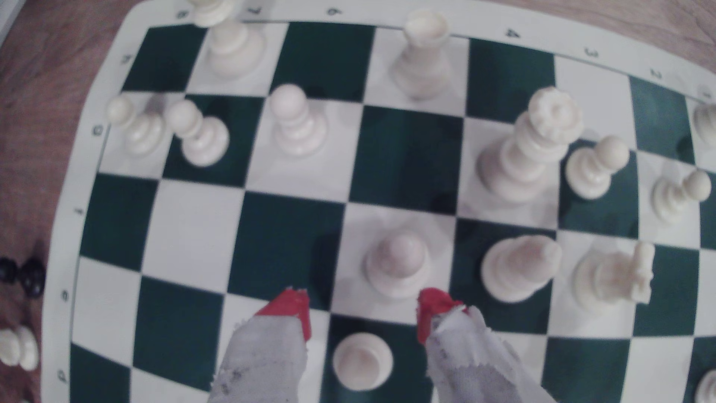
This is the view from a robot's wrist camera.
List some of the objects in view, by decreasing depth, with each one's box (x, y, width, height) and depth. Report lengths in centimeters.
1. white chess pawn: [208, 18, 57, 60], 15.9 cm
2. white chess pawn: [106, 94, 59, 63], 15.7 cm
3. white chess pawn: [167, 99, 62, 68], 15.4 cm
4. green white chessboard: [42, 0, 674, 403], 15.3 cm
5. white chess pawn: [392, 9, 60, 90], 15.2 cm
6. white chess pawn: [269, 84, 59, 72], 15.2 cm
7. white chess pawn: [565, 136, 64, 64], 14.7 cm
8. white chess pawn: [651, 170, 61, 54], 14.4 cm
9. black chess piece: [17, 258, 28, 40], 14.4 cm
10. white chess knight: [477, 87, 107, 116], 14.2 cm
11. white chess pawn: [365, 230, 66, 69], 13.5 cm
12. white chess pawn: [332, 333, 61, 58], 13.4 cm
13. white chess pawn: [573, 242, 82, 72], 13.0 cm
14. white chess pawn: [481, 235, 81, 68], 12.6 cm

